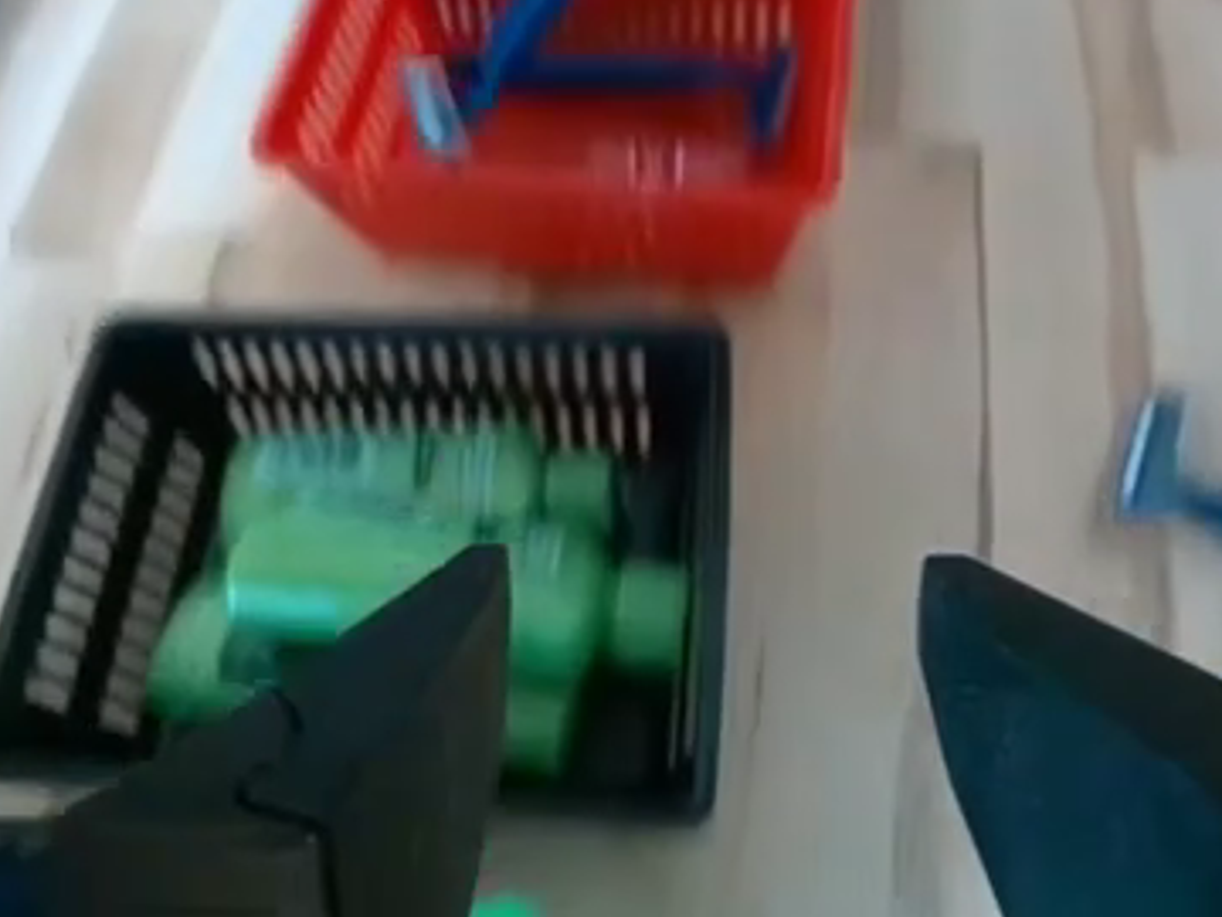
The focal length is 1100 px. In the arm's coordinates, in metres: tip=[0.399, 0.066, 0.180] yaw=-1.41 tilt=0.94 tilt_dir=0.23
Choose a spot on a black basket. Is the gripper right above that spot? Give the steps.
Black basket: pixel (120, 548)
Spot straight below the gripper: (732, 891)
Error right in the picture ≈ -0.146 m
Error up in the picture ≈ 0.074 m
Picture right, in the arm's axes = (cos(yaw), sin(yaw)) = (cos(-1.41), sin(-1.41)) = (0.160, -0.987)
Picture up, in the arm's axes = (-sin(yaw), cos(yaw)) = (0.987, 0.160)
Move = error right · picture right + error up · picture up = -0.146 · (0.160, -0.987) + 0.074 · (0.987, 0.160) = (0.050, 0.156) m
Target = tip + move = (0.399, 0.066) + (0.050, 0.156) = (0.449, 0.222) m
Length of the move = √(0.050² + 0.156²) = 0.164 m
Lined up (within 0.02 m)? 0.164 ≥ 0.02, so no
